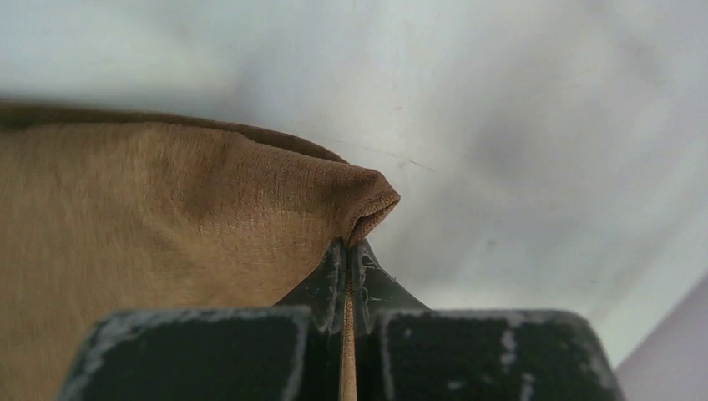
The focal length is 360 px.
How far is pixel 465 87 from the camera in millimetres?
220

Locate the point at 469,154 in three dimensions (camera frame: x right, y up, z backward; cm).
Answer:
(7.9, 3.3, -25.0)

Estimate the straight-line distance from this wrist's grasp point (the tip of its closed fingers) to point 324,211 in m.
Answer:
0.021

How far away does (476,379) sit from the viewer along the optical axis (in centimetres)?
3.0

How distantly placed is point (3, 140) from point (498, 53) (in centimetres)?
24.7

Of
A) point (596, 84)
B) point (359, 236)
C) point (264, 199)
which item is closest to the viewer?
point (359, 236)

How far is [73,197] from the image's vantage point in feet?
0.510

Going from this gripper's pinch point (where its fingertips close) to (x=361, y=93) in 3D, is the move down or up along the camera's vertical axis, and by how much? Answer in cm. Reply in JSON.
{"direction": "up", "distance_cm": 7.6}

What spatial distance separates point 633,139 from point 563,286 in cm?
18.3

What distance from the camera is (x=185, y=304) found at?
20.0cm

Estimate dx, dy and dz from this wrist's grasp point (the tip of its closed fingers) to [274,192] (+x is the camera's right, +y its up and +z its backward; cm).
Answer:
(-3.5, 2.2, -1.1)

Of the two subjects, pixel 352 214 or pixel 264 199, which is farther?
pixel 264 199

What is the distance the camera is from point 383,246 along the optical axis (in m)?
0.261

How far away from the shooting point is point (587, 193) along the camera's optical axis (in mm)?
337

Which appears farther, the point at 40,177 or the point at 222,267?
the point at 222,267

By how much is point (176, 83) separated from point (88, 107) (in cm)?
3.6

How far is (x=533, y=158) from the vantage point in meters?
0.279

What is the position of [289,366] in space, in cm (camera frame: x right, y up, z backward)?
(-0.6, -1.5, -3.2)

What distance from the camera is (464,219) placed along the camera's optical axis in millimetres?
283

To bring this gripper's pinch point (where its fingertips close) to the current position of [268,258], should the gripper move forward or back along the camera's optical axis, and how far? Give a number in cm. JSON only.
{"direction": "forward", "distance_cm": 3.0}

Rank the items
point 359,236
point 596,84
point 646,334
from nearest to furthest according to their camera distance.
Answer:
point 359,236
point 596,84
point 646,334

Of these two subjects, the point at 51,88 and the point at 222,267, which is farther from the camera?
the point at 222,267

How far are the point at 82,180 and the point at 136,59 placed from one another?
57 millimetres

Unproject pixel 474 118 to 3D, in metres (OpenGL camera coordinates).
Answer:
(0.078, 0.055, -0.235)

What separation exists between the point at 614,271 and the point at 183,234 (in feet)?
1.676

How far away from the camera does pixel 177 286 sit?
0.629 ft

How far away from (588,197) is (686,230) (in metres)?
0.274
